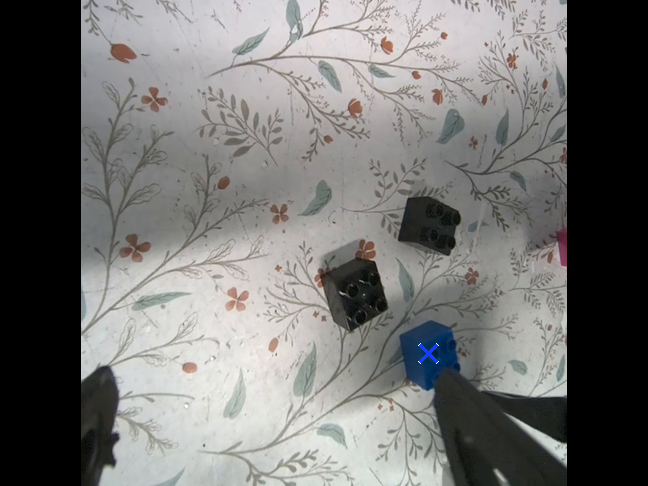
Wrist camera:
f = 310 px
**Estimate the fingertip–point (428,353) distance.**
~6.0 inches

